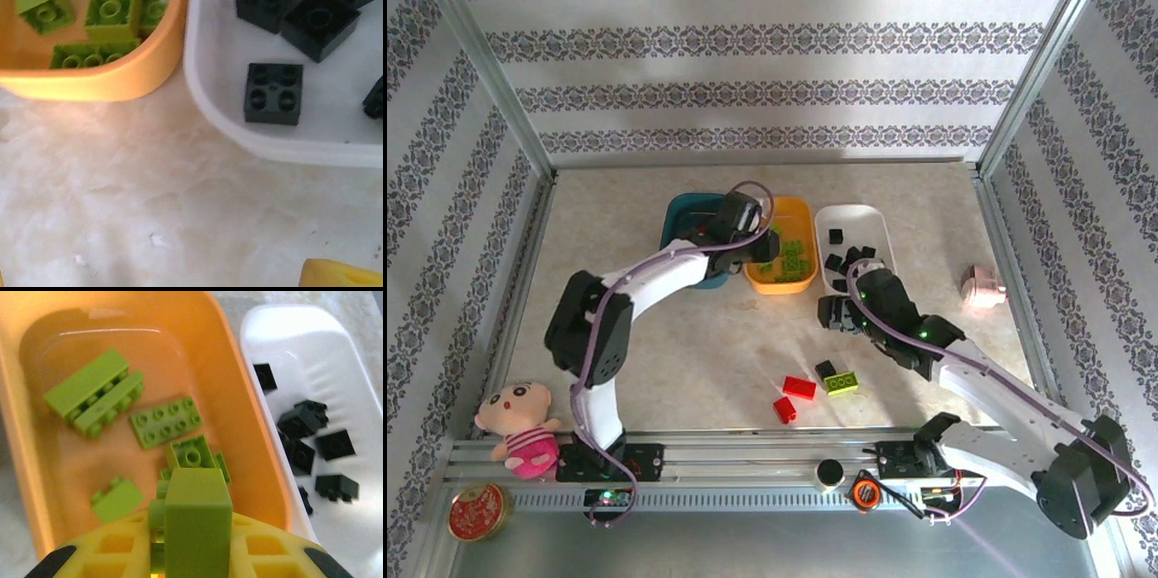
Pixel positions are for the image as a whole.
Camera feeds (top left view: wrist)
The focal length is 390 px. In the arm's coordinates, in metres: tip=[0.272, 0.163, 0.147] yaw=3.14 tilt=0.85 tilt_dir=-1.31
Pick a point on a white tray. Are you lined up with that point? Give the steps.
White tray: at (306, 152)
Going straight down, the gripper lands at: (218, 279)
Error right in the image ≈ 0.048 m
Error up in the image ≈ 0.050 m
Image right, in the arm's axes = (cos(yaw), sin(yaw)) = (cos(3.14), sin(3.14)) = (-1.000, 0.002)
Image up, in the arm's axes = (-sin(yaw), cos(yaw)) = (-0.002, -1.000)
Move = error right * image right + error up * image up = 0.048 * (-1.000, 0.002) + 0.050 * (-0.002, -1.000) = (-0.048, -0.050) m
Goal = tip + move = (0.272, 0.163) + (-0.048, -0.050) = (0.224, 0.113) m
Distance to move = sqrt((-0.048)^2 + (-0.050)^2) = 0.069 m
Lined up (within 0.02 m)? 0.069 >= 0.02, so no
